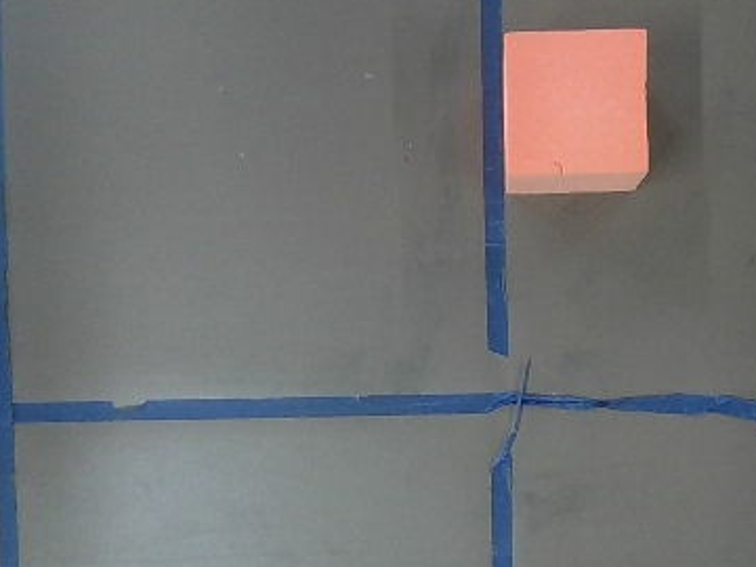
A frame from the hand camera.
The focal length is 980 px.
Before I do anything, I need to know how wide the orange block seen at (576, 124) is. 60 millimetres
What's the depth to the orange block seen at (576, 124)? 414 millimetres
